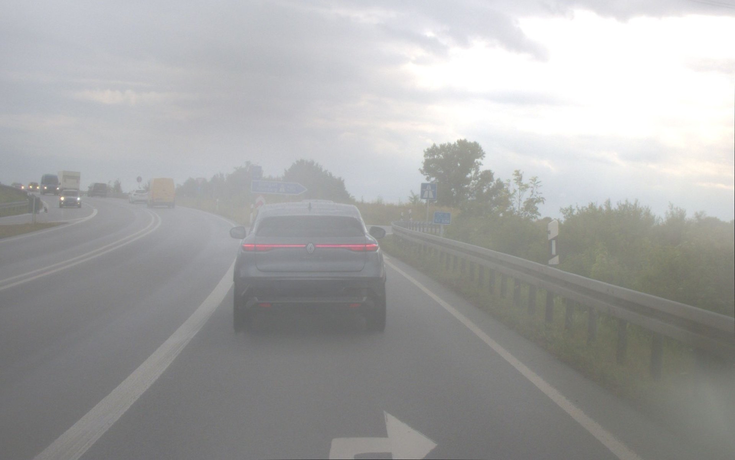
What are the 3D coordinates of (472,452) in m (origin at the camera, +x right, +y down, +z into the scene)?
(0.65, 1.37, 8.00)

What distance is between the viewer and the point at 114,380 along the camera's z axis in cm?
1109

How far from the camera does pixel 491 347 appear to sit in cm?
1372

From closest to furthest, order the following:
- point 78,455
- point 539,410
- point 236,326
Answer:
point 78,455 → point 539,410 → point 236,326

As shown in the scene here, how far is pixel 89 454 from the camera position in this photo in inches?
310

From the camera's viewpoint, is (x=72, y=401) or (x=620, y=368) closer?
(x=72, y=401)

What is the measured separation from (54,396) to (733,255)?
10.2m

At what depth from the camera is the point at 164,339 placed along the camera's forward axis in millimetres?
13788

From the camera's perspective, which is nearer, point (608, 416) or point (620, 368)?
point (608, 416)

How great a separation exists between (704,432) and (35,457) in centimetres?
448

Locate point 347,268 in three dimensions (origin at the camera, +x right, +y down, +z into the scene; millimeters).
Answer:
(-186, 448, 13908)

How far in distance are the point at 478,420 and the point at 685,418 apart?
1.55 meters

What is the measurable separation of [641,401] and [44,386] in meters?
4.78

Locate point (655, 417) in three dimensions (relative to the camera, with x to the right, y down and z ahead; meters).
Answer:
(2.12, 1.39, 9.55)

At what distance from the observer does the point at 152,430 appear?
28.5 ft

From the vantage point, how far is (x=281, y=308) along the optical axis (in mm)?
13900

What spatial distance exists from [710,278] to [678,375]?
419 cm

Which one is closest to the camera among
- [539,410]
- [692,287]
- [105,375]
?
[539,410]

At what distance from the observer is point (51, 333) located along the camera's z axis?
14.6 meters

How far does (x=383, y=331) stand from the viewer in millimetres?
13909

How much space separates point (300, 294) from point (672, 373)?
4.10m

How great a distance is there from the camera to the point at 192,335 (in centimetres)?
1433

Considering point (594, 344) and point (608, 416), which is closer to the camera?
point (608, 416)
